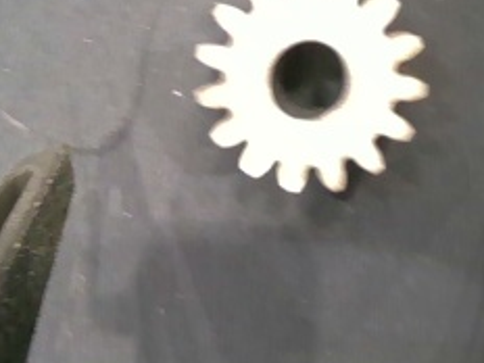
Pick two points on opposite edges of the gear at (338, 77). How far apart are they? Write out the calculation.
True span ≈ 3.5 cm
Edge pixels: (224, 77), (414, 77)
Span in the image = 414 − 224 = 190 px
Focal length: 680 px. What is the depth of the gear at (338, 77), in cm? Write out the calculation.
Distance from the camera = focal length × true span ÷ span in the image = 680 × 3.5 ÷ 190 = 12.5 cm
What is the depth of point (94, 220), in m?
0.166
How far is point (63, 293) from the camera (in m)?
0.172
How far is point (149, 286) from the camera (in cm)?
16.8
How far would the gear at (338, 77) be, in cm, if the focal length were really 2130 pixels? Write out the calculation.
Distance from the camera = focal length × true span ÷ span in the image = 2130 × 3.5 ÷ 190 = 39.2 cm
